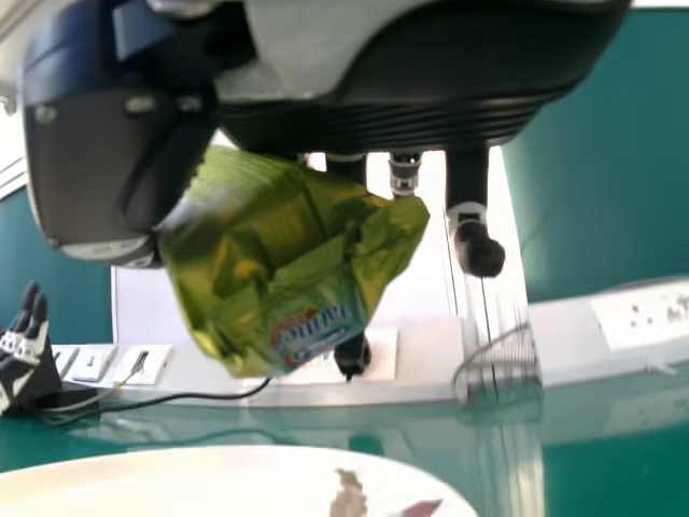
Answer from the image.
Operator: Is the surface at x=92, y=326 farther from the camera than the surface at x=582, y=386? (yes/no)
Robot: yes
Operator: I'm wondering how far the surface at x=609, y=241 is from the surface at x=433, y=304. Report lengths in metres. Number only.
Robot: 0.264
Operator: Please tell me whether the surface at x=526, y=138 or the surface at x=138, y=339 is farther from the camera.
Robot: surface at x=138, y=339
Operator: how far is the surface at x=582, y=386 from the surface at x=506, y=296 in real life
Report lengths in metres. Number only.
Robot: 0.175
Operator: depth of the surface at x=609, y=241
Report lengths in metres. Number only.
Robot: 0.503
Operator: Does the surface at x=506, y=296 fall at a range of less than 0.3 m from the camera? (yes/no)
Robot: no
